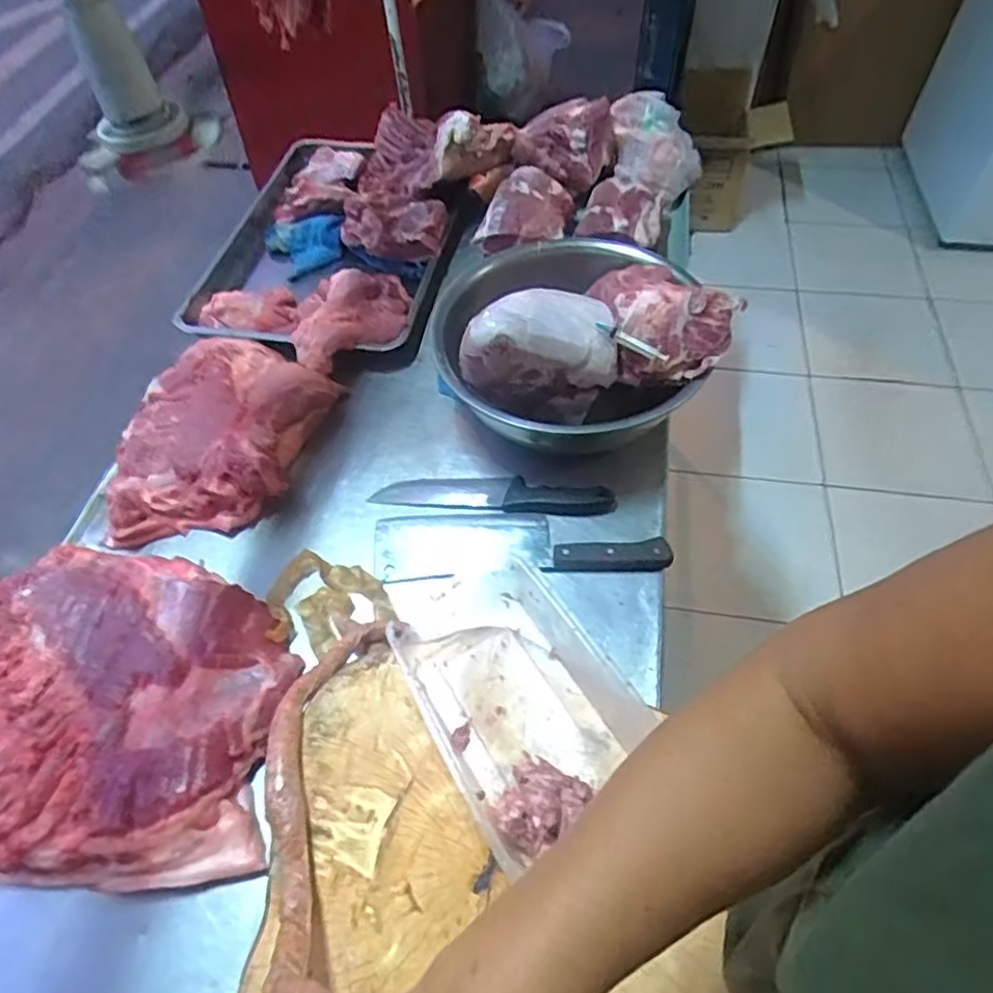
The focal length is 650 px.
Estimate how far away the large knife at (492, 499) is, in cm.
84.7
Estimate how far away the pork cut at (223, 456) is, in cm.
89.4
